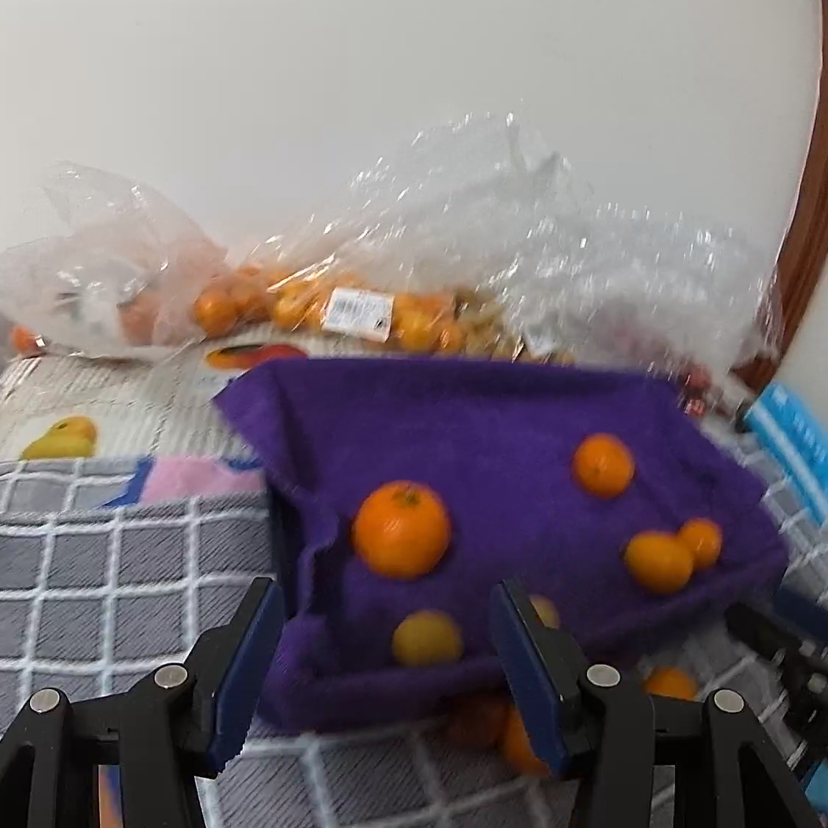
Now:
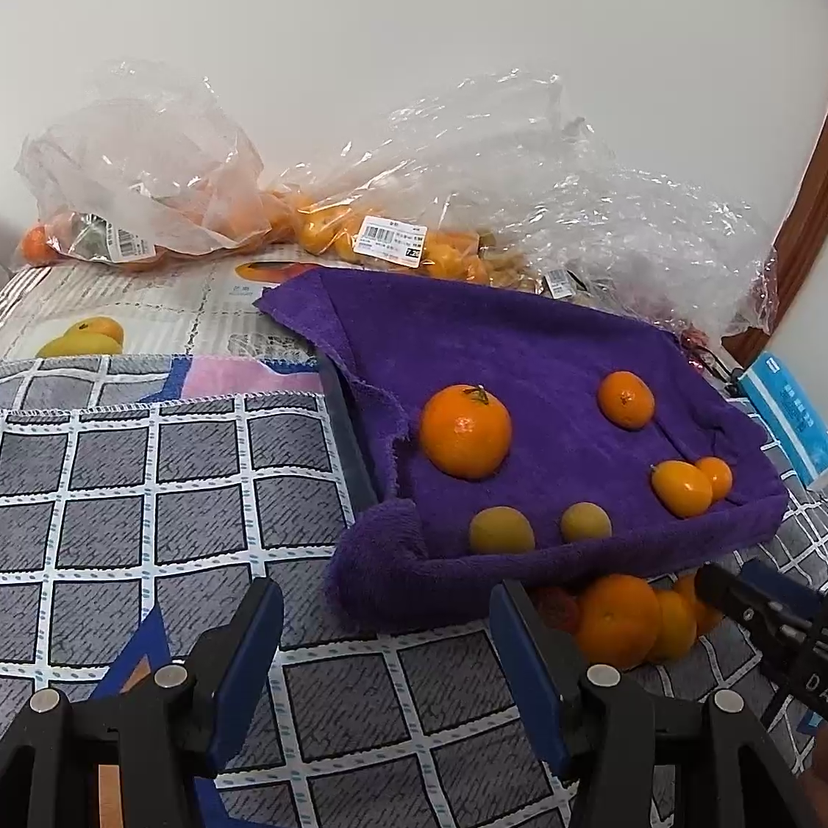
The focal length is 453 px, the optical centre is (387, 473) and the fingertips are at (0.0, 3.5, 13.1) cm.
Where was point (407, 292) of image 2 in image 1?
[364, 375]
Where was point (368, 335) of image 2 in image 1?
[320, 428]
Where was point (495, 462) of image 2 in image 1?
[432, 561]
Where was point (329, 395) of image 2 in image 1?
[271, 498]
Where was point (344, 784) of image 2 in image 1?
out of view
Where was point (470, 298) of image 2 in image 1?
[432, 374]
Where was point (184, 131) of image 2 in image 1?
[135, 236]
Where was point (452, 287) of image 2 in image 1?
[410, 365]
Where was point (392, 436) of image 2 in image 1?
[316, 547]
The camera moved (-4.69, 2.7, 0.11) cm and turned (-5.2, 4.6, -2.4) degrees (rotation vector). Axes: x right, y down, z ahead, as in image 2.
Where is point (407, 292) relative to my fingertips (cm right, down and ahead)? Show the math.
Same point in image 1: (364, 375)
Lens distortion: small
Without the rotation = (364, 375) rotated by (5.2, -4.6, 2.4) degrees = (331, 328)
Parallax in x = 331 − 407 = -76 px
Pixels from centre = 331 − 387 = -56 px
Depth = (focal length × move right − pixels from centre × move ahead) / parallax = (453 × (-4.69) − (-56) × 0.11) / (-76) = (-2124.57 − (-6.16)) / (-76) = -2118.41 / (-76) = 27.9 cm
Right of the camera ≈ 1.3 cm
Down from the camera ≈ -11.8 cm
Offset = (right, down, depth) − fingertips = (1.3, -11.8, 27.9) − (0.0, 3.5, 13.1) = (1.3, -15.3, 14.8) cm
Would closing now pinch that exact spot? no
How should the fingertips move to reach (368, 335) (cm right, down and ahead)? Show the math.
Same point in image 1: (320, 428)
Lens distortion: small
Without the rotation = (320, 428) rotated by (5.2, -4.6, 2.4) degrees = (284, 381)
Parallax in x = 284 − 368 = -84 px
Pixels from centre = 284 − 387 = -103 px
Depth = (focal length × move right − pixels from centre × move ahead) / parallax = (453 × (-4.69) − (-103) × 0.11) / (-84) = (-2124.57 − (-11.33)) / (-84) = -2113.24 / (-84) = 25.2 cm
Right of the camera ≈ -1.1 cm
Down from the camera ≈ -7.9 cm
Offset = (right, down, depth) − fingertips = (-1.1, -7.9, 25.2) − (0.0, 3.5, 13.1) = (-1.1, -11.4, 12.1) cm
Would closing now pinch that exact spot? no
